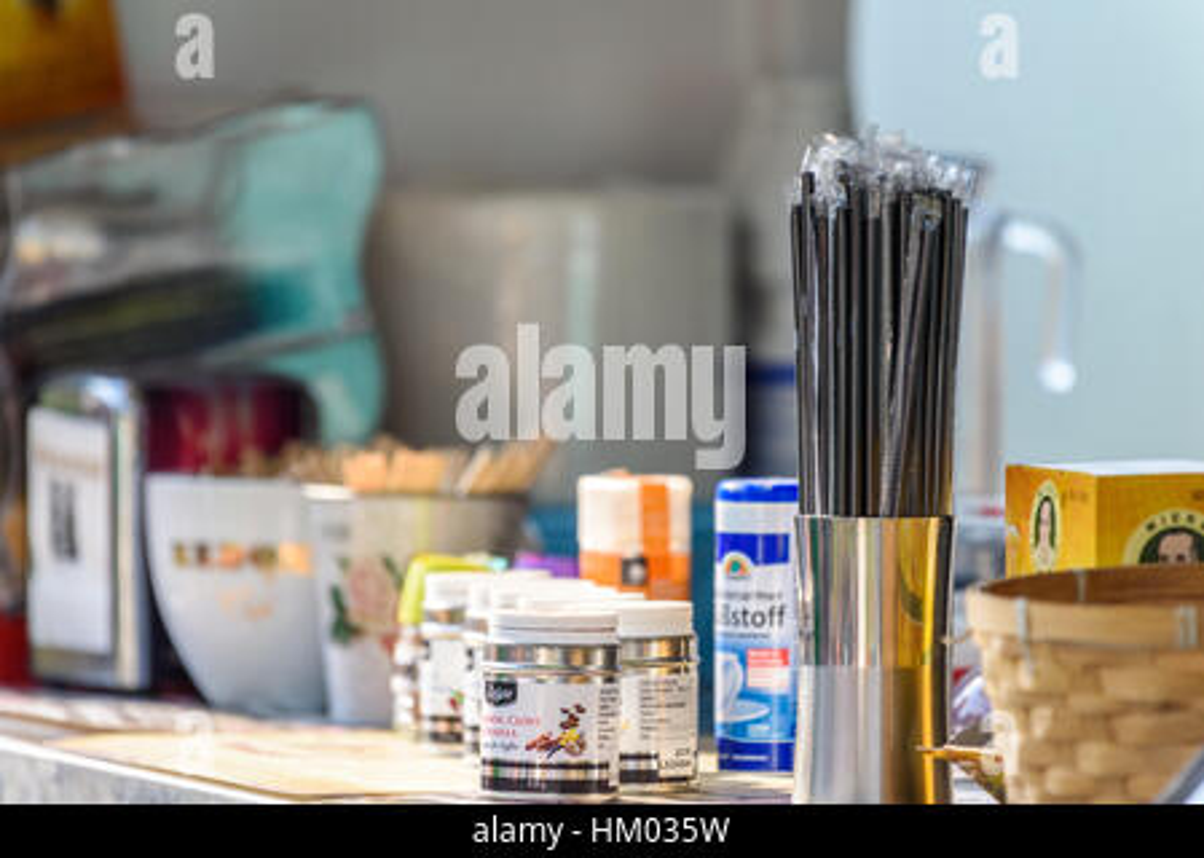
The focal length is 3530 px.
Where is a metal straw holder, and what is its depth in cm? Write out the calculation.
Pixel: (872, 660)
Opposite edges: (870, 803), (878, 518)
Span in the image = sqrt((878 - 870)^2 + (803 - 518)^2) = 285 px
Actual span: about 11.5 cm
Distance = focal length * actual span / span in the image = 3530 * 11.5 / 285 = 142.4 cm
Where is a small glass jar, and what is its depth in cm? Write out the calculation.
Pixel: (551, 706)
Opposite edges: (548, 797), (553, 612)
Span in the image = sqrt((553 - 548)^2 + (797 - 612)^2) = 185 px
Actual span: about 8.0 cm
Distance = focal length * actual span / span in the image = 3530 * 8.0 / 185 = 152.6 cm
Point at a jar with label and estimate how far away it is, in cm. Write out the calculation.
Pixel: (658, 695)
Opposite edges: (658, 601), (658, 789)
Span in the image = 789 - 601 = 188 px
Actual span: about 8.5 cm
Distance = focal length * actual span / span in the image = 3530 * 8.5 / 188 = 159.6 cm
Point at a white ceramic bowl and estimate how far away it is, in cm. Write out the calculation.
Pixel: (237, 588)
Opposite edges: (191, 475), (280, 711)
Span in the image = sqrt((280 - 191)^2 + (711 - 475)^2) = 252 px
Actual span: about 14.2 cm
Distance = focal length * actual span / span in the image = 3530 * 14.2 / 252 = 198.9 cm
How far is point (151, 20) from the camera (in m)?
2.658
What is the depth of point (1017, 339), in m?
2.246
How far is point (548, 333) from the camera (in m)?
2.523
